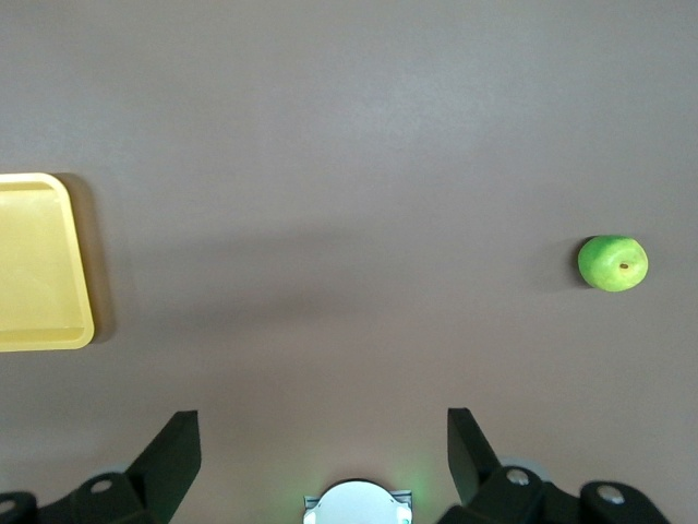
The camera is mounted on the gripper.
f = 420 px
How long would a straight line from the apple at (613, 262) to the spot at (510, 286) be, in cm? About 13.9 centimetres apart.
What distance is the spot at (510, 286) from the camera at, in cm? I'd estimate 63.9 centimetres.
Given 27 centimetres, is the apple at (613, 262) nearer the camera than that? no
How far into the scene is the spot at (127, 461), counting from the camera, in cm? Maybe 72.7 centimetres.
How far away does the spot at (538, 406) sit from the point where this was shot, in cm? Maybe 68.6 centimetres.
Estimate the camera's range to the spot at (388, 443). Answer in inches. About 27.9 inches from the camera.
